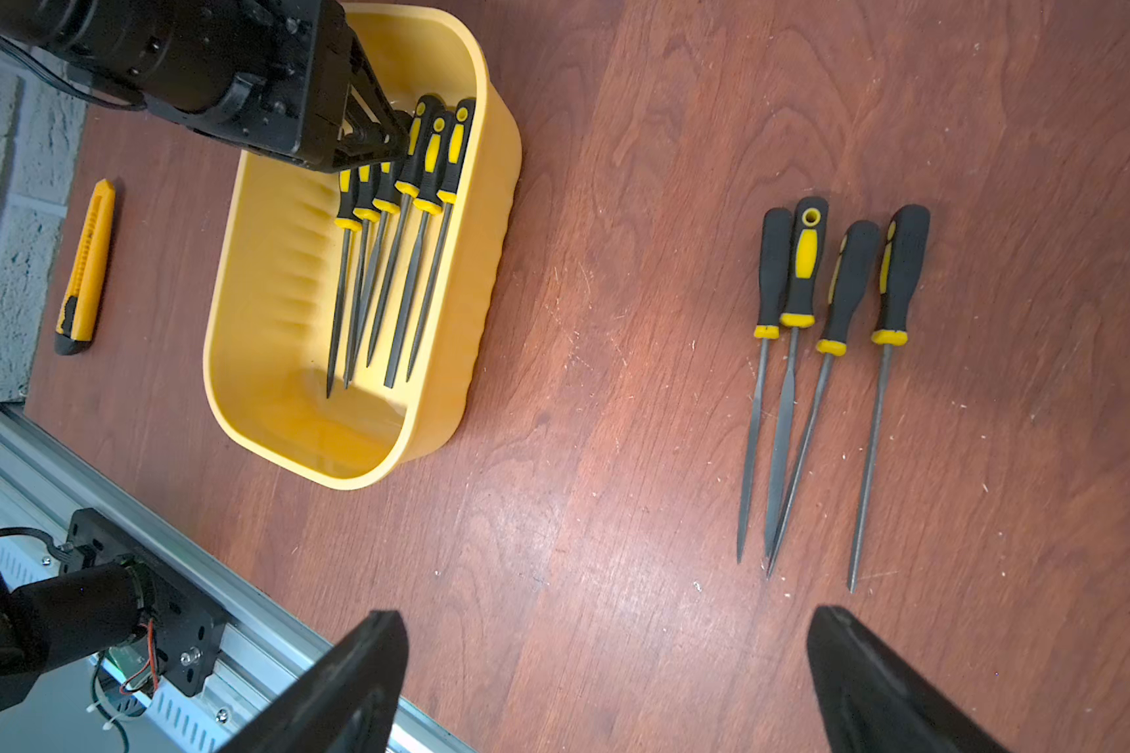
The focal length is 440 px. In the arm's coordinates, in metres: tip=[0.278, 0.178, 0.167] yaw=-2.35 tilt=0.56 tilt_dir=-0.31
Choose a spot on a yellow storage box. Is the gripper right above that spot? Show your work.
Yellow storage box: at (272, 285)
Going straight down, the gripper lands at: (690, 493)
Offset right in the picture ≈ -0.276 m
Offset up in the picture ≈ 0.118 m
Picture right, in the arm's axes = (cos(yaw), sin(yaw)) = (cos(-2.35), sin(-2.35)) = (-0.703, -0.711)
Picture up, in the arm's axes = (-sin(yaw), cos(yaw)) = (0.711, -0.703)
Move = offset right · picture right + offset up · picture up = -0.276 · (-0.703, -0.711) + 0.118 · (0.711, -0.703) = (0.278, 0.113) m
Target = tip + move = (0.278, 0.178) + (0.278, 0.113) = (0.556, 0.291) m
Length of the move = √(0.278² + 0.113²) = 0.300 m
Lined up (within 0.02 m)? 0.300 ≥ 0.02, so no
